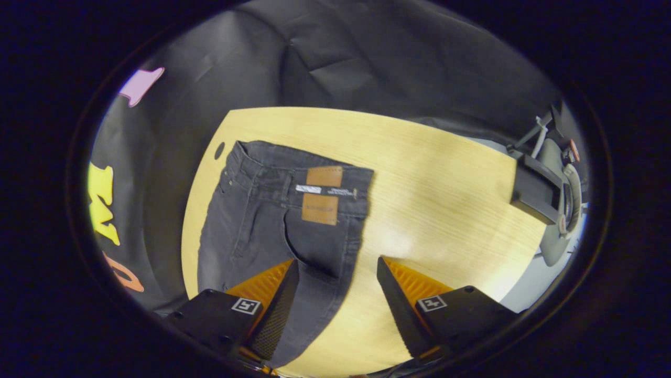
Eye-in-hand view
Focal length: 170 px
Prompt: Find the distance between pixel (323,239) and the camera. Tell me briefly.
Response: 16.1 centimetres or so.

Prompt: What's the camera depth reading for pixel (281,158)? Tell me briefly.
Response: Estimated at 20.5 centimetres.

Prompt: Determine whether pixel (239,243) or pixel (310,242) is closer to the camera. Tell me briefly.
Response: It's pixel (310,242).

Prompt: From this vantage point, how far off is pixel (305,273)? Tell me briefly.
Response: Roughly 15.9 centimetres.

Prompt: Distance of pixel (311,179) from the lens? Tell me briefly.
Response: 17.7 centimetres from the camera.

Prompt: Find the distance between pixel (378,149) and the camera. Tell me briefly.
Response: Roughly 16.5 centimetres.

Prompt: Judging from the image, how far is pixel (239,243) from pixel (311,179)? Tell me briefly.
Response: Around 16.5 centimetres, point to point.

